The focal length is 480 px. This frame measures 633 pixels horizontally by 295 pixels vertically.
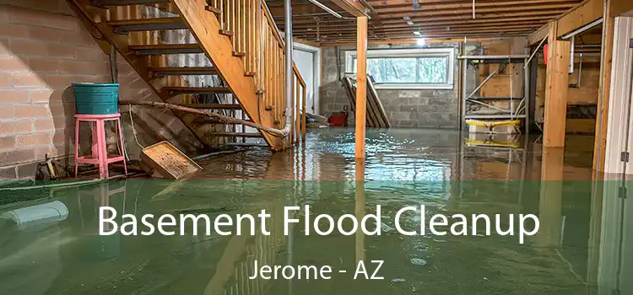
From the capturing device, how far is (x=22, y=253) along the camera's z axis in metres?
2.61

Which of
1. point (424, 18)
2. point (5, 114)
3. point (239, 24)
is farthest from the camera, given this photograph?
point (424, 18)

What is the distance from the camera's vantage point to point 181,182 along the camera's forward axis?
15.4ft

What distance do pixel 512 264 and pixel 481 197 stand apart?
5.35 feet

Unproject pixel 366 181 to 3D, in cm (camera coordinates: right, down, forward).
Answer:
(50, 34, 472)

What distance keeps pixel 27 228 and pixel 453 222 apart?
9.21 ft

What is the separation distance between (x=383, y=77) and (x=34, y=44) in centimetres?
913

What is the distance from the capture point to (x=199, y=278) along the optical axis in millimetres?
2256

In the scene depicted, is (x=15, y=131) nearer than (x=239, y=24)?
Yes

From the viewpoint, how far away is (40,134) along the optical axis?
472 centimetres

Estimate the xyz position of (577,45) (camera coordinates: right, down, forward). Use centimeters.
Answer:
(541, -212, 987)

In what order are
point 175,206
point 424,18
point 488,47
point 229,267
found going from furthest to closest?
1. point 488,47
2. point 424,18
3. point 175,206
4. point 229,267

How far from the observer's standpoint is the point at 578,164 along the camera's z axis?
19.4 feet

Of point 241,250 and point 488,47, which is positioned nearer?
point 241,250

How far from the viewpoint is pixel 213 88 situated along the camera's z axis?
6.04m

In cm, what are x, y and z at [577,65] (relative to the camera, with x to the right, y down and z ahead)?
(570, -180, 1040)

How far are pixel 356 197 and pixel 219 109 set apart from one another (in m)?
4.17

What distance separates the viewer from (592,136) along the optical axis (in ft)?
32.3

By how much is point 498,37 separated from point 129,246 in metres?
10.1

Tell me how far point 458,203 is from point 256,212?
1.61 m

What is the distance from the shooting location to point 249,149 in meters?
7.46

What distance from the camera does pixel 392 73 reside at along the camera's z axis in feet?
40.8

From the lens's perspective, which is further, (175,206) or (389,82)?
(389,82)
